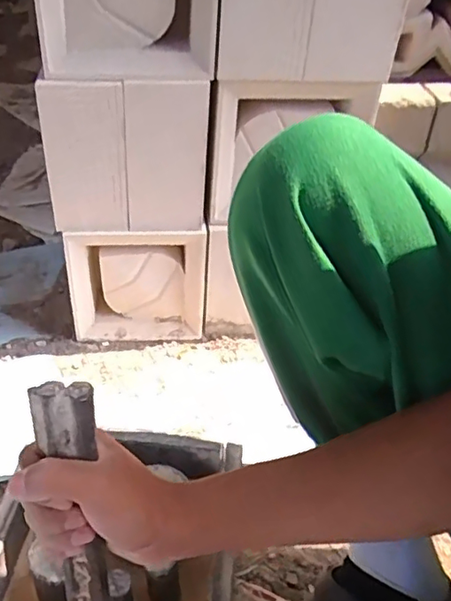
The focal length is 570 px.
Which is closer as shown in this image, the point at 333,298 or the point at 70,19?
the point at 333,298

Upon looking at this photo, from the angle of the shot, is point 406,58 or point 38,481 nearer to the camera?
point 38,481

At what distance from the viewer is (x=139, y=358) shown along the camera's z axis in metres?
0.882

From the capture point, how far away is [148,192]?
77.1 centimetres

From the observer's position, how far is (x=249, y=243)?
0.399 m

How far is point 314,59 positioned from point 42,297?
59.1 cm

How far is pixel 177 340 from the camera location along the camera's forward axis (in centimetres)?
91.6

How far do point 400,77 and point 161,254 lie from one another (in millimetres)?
435

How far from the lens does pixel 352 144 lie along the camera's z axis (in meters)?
0.378

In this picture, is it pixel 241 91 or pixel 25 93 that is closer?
pixel 241 91

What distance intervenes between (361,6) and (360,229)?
0.418 meters

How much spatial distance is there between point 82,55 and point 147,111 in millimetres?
98

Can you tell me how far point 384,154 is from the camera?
386 mm

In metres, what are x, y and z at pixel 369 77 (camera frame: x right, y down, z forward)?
(0.172, -0.268, 0.714)

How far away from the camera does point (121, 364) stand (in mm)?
868

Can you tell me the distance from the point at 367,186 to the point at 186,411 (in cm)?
52.5

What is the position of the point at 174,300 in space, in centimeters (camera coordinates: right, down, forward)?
(-8.1, 0.1, 88.5)

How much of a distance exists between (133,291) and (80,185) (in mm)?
188

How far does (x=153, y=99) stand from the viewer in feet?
2.289

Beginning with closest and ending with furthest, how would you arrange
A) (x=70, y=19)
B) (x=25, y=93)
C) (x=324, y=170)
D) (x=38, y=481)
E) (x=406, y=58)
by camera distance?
(x=38, y=481) < (x=324, y=170) < (x=70, y=19) < (x=406, y=58) < (x=25, y=93)

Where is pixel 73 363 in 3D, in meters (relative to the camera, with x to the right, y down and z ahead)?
(-0.236, 0.098, 0.861)

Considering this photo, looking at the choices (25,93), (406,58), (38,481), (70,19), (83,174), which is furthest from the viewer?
(25,93)

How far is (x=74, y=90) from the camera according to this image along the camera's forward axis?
66.4 cm
